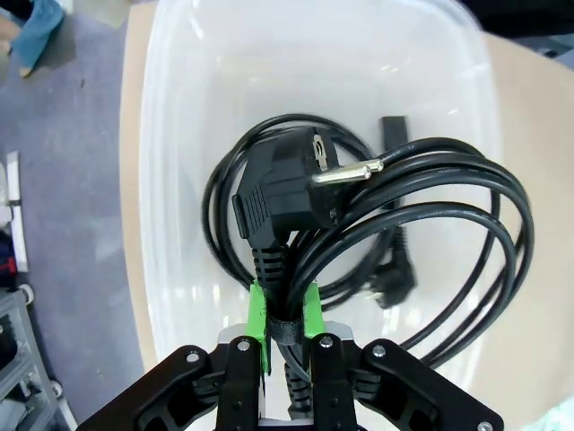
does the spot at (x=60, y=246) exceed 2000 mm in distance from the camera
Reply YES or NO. NO
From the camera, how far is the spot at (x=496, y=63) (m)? approx. 0.292 m
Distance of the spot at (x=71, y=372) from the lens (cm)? approx. 114.0 cm
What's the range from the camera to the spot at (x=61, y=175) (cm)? approx. 103.6 cm
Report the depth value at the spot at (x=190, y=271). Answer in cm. approx. 26.0 cm
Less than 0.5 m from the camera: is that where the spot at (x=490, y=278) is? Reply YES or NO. YES
